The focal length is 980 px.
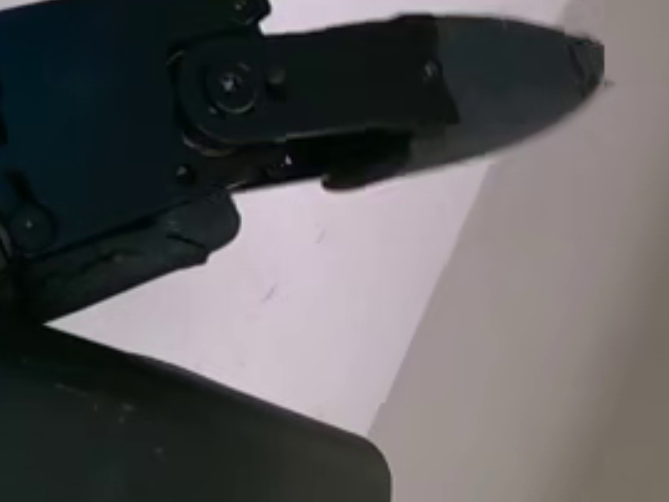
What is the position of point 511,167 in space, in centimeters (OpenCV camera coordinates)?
(14.2, -6.8, 79.5)

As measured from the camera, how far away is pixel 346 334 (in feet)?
2.036

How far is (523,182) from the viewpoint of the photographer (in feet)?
2.638

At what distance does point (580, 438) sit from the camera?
0.836 meters

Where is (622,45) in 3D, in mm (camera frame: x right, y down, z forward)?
(254, -181, 861)

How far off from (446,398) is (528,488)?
12.0 cm

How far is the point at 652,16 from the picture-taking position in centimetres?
88.2

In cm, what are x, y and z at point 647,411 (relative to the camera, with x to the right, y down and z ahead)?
(26.6, 13.6, 84.6)

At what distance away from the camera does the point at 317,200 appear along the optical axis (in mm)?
532

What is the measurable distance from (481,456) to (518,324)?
110mm

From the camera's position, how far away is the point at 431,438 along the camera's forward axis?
767 millimetres

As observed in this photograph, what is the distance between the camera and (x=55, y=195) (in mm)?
80

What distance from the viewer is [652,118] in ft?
2.903

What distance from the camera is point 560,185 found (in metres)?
0.829
